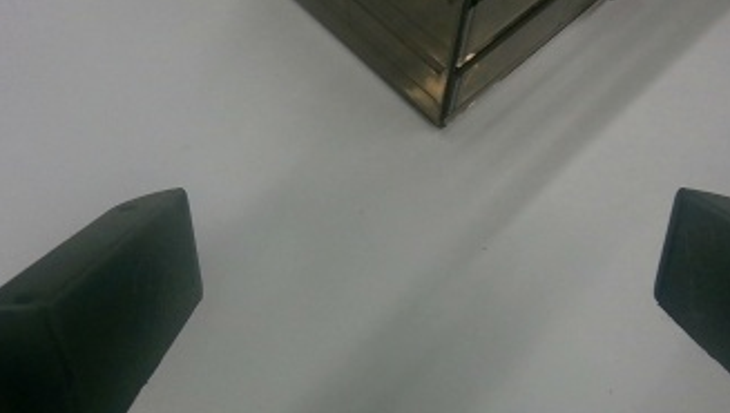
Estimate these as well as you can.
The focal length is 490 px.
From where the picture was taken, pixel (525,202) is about 0.197m away.
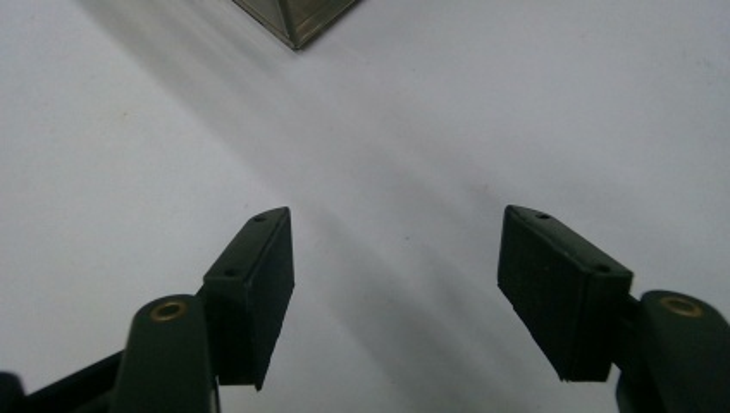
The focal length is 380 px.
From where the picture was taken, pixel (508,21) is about 0.161m away.
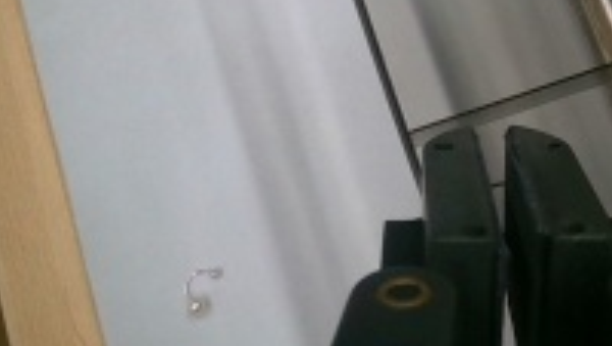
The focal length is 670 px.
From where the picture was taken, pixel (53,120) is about 0.247m away.
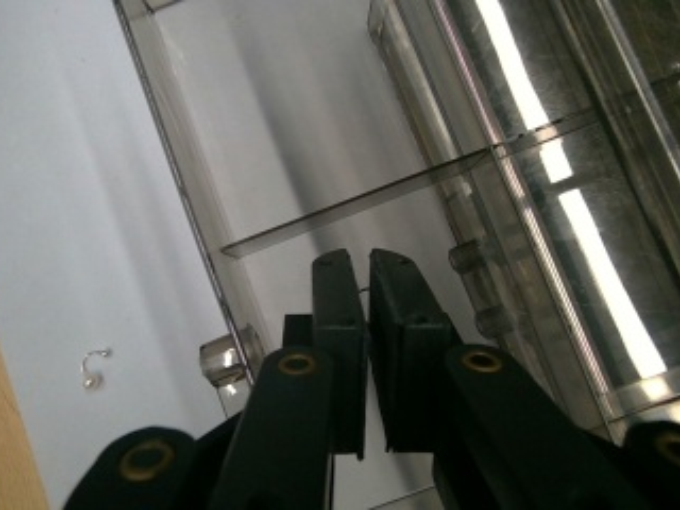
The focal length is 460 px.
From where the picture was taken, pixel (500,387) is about 0.064m away.
